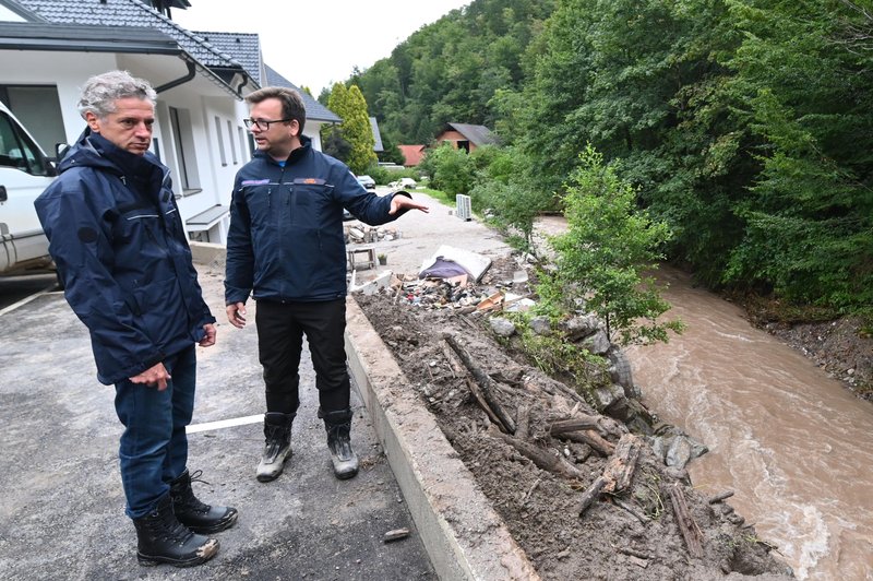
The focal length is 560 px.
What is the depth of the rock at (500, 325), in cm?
629.7
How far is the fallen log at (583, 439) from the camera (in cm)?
367.4
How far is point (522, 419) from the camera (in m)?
3.52
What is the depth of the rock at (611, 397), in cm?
600.4
